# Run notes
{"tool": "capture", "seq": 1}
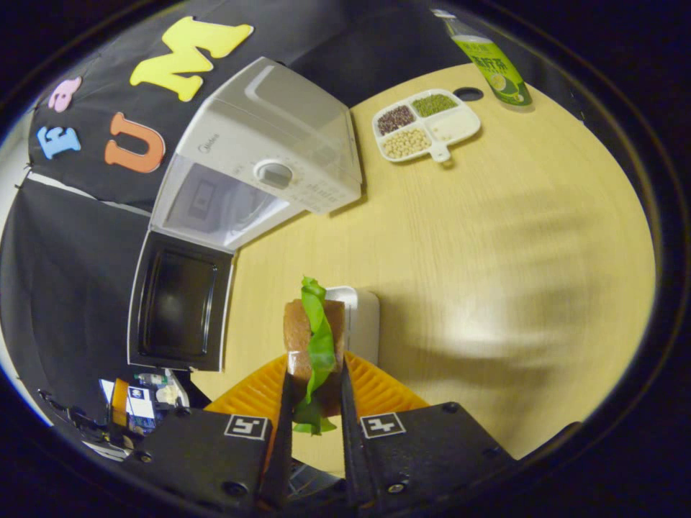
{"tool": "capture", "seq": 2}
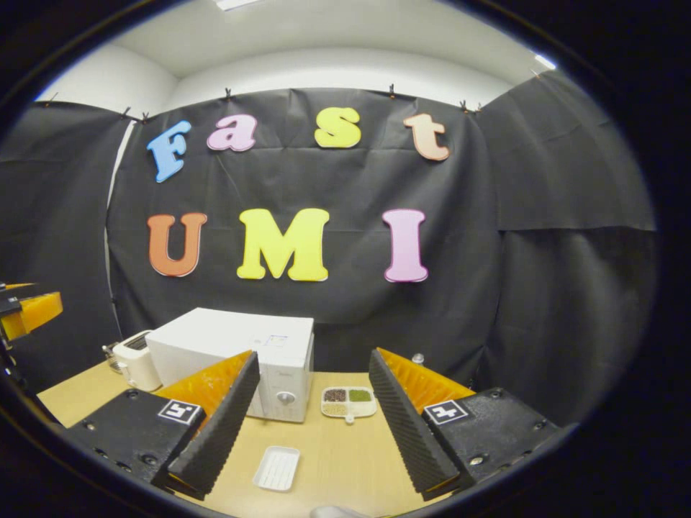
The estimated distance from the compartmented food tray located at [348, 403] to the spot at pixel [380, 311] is 0.419 m.
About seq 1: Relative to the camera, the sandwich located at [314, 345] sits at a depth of 0.116 m.
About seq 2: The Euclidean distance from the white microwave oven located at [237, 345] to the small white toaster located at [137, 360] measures 0.317 m.
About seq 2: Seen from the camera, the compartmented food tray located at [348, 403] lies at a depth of 0.550 m.
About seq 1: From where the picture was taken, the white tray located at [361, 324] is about 0.207 m away.
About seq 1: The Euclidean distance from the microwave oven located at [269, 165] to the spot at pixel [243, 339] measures 0.393 m.
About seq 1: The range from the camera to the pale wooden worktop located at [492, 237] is 0.186 m.
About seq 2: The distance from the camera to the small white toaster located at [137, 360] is 0.367 m.
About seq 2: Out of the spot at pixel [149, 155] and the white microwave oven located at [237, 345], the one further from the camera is the spot at pixel [149, 155].
